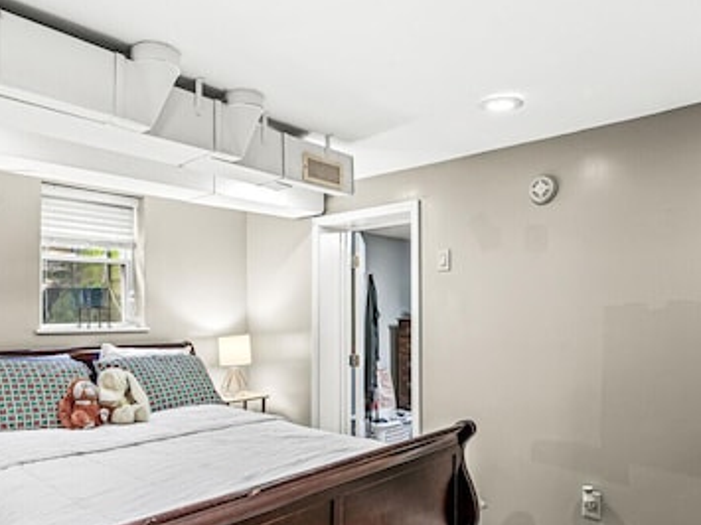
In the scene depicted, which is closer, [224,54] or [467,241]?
[224,54]

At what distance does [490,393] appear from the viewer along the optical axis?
3.41m

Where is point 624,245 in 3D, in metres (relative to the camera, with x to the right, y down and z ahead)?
(1.38, -0.07, 2.98)

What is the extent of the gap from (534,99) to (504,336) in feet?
4.39

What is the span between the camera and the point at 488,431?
3.40 m

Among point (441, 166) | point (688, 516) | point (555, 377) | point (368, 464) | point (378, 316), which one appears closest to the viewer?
point (368, 464)

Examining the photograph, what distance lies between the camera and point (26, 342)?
3.51 meters

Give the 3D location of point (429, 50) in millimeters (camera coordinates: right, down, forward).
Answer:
(291, -787, 2250)

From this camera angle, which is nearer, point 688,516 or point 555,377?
point 688,516

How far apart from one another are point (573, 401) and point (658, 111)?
151 centimetres

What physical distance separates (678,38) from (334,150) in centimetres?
170

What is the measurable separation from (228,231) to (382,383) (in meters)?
1.90

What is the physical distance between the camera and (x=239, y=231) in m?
4.88

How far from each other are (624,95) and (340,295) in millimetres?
2276

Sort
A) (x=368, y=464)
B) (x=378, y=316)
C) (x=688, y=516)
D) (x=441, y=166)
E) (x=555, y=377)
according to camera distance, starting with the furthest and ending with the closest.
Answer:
(x=378, y=316)
(x=441, y=166)
(x=555, y=377)
(x=688, y=516)
(x=368, y=464)

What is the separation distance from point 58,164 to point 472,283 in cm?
242

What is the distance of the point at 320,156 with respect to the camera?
3.14 metres

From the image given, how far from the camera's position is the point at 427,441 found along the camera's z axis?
2.39 m

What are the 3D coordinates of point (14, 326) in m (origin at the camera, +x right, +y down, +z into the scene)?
(-2.11, 0.41, 3.46)

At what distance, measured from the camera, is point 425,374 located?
3.71m

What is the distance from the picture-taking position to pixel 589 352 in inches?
120

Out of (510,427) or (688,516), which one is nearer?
(688,516)

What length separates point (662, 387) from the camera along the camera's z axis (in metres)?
2.80
